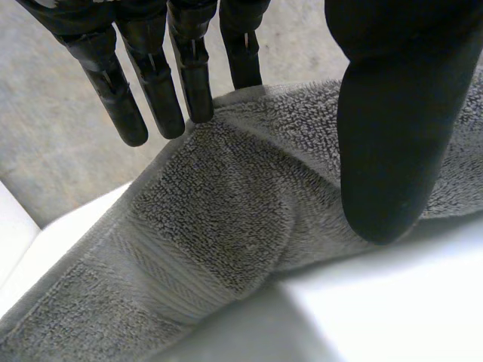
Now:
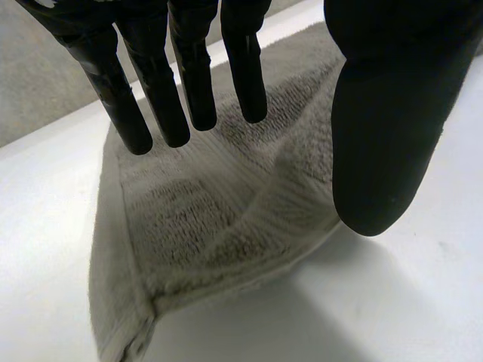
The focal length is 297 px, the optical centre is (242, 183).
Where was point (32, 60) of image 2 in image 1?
[108, 139]
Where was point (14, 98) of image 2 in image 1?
[91, 169]
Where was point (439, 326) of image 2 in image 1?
out of view
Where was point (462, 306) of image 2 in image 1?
out of view
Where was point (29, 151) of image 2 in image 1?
[96, 219]
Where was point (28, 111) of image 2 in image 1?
[100, 179]
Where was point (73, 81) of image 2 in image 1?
[138, 153]
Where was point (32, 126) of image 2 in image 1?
[102, 191]
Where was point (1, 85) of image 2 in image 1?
[83, 159]
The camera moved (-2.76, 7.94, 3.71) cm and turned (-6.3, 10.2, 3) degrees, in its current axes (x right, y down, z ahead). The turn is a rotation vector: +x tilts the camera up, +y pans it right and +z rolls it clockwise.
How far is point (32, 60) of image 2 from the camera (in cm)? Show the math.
Same point in image 1: (108, 139)
Lens distortion: small
Corrected for the turn = (108, 139) rotated by (6.3, -10.2, -3) degrees = (30, 108)
Parallax in y = 108 - 60 = 48 px
Pixels from centre = 108 - 183 = -75 px
Depth = (focal length · move down - pixels from centre · move ahead) / parallax = (297 · 7.94 - (-75) · 3.71) / 48 = (2358.18 - (-278.25)) / 48 = 2636.43 / 48 = 54.9 cm
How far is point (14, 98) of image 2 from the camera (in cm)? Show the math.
Same point in image 1: (91, 169)
Lens distortion: small
Corrected for the turn = (91, 169) rotated by (6.3, -10.2, -3) degrees = (13, 143)
Parallax in y = 143 - 98 = 45 px
Pixels from centre = 143 - 183 = -40 px
Depth = (focal length · move down - pixels from centre · move ahead) / parallax = (297 · 7.94 - (-40) · 3.71) / 45 = (2358.18 - (-148.4)) / 45 = 2506.58 / 45 = 55.7 cm
